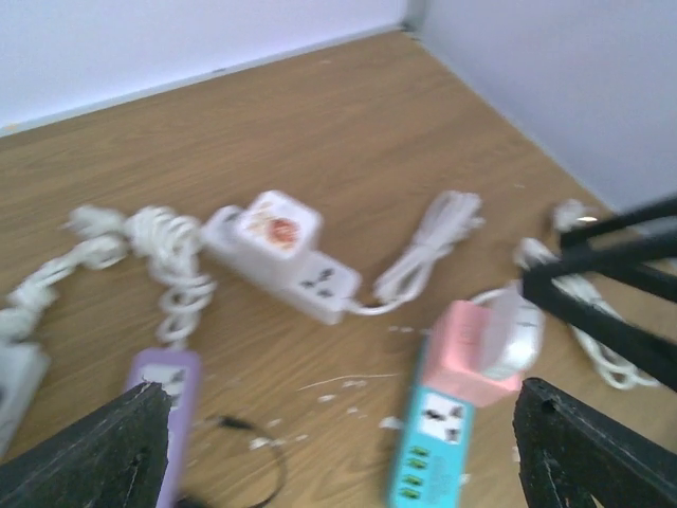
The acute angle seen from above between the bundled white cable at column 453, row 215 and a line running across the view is 48°.
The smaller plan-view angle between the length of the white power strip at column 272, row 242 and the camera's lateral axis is 12°.
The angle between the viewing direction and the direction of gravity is 34°.
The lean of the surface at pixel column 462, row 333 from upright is 84°.
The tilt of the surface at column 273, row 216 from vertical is 88°.
